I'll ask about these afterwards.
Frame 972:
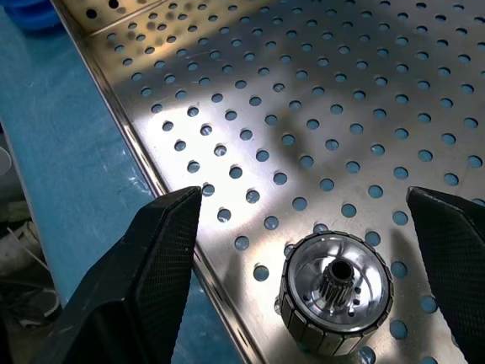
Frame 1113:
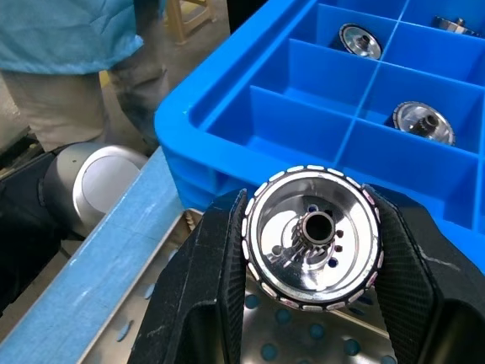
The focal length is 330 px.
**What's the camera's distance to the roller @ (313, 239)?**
0.079 m

